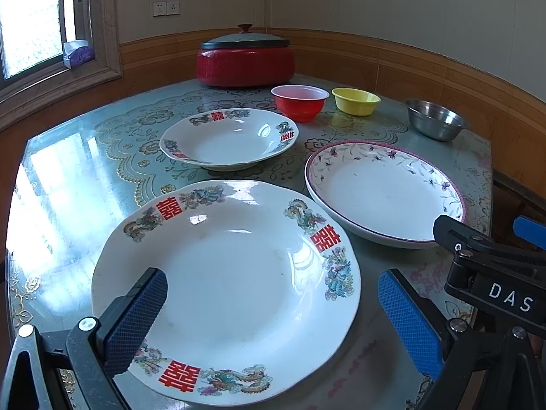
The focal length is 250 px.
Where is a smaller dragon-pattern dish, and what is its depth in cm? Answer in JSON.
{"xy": [229, 138], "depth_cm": 40.3}
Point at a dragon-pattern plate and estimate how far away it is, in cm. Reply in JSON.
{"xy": [229, 291], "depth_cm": 18.7}
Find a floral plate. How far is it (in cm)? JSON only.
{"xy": [386, 191], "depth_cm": 30.1}
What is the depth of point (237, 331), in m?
0.16
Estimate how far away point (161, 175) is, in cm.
33.7
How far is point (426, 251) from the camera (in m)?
0.23
